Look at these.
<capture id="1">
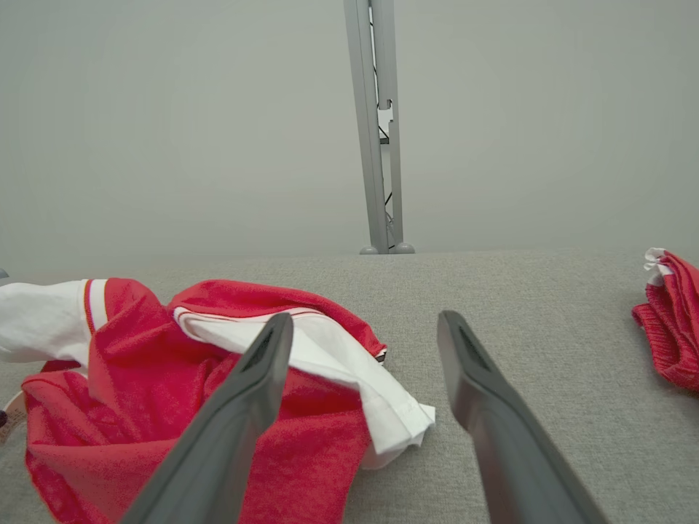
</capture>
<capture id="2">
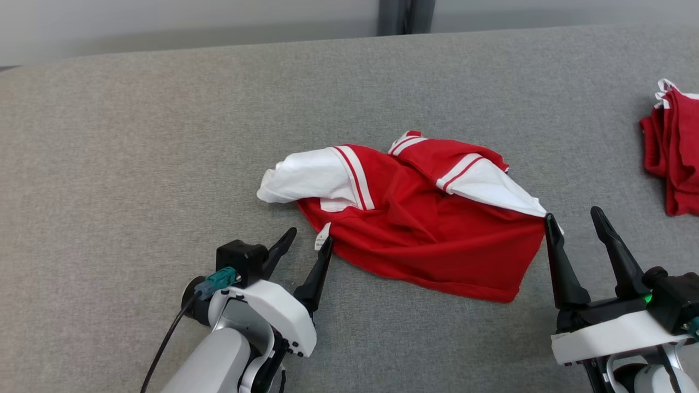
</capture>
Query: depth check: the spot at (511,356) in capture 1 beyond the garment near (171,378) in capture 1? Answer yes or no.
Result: Yes
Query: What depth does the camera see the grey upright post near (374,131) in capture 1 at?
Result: 63.9 cm
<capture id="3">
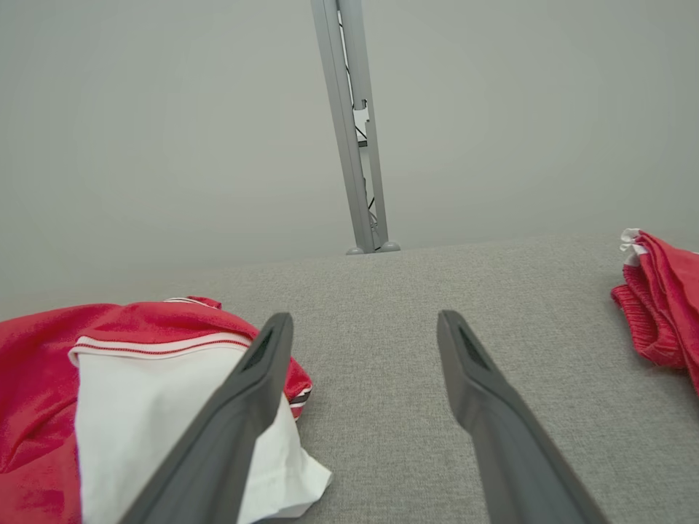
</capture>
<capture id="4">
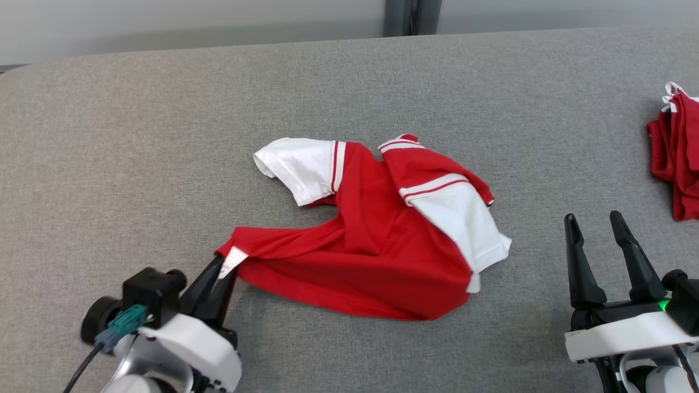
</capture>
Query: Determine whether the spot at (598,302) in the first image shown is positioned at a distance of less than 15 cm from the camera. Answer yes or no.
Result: No
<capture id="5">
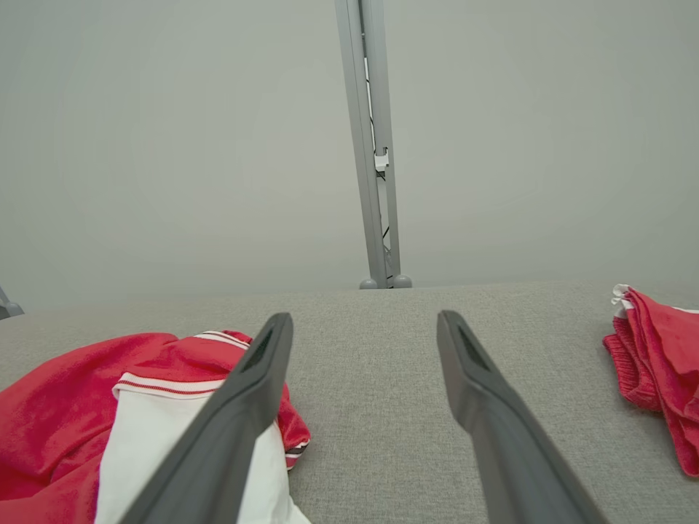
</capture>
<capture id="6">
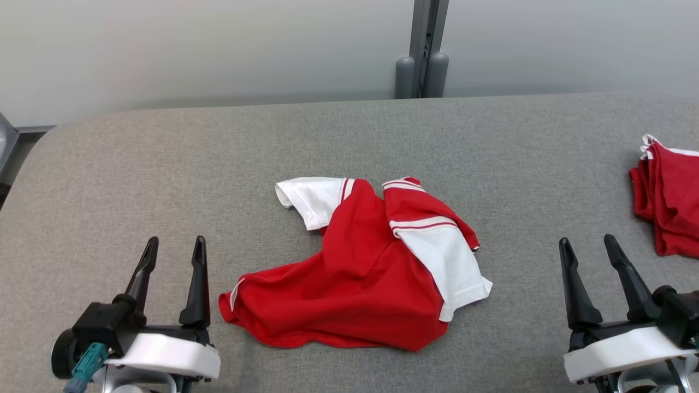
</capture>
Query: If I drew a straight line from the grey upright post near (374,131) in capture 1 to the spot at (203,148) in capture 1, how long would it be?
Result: 32.0 cm
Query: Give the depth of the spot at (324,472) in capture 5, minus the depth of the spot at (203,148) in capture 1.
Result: -46.8 cm
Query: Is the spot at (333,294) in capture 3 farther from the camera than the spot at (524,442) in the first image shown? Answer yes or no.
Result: Yes
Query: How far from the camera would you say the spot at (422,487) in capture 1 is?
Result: 17.3 cm
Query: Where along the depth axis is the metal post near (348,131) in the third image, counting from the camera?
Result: 63.9 cm
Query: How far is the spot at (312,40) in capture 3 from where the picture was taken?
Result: 57.9 cm
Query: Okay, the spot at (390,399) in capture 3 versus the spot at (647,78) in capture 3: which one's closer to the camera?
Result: The spot at (390,399) in capture 3
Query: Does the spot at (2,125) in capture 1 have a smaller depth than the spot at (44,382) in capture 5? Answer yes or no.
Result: No
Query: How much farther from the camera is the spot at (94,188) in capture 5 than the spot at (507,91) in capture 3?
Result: 19.1 cm
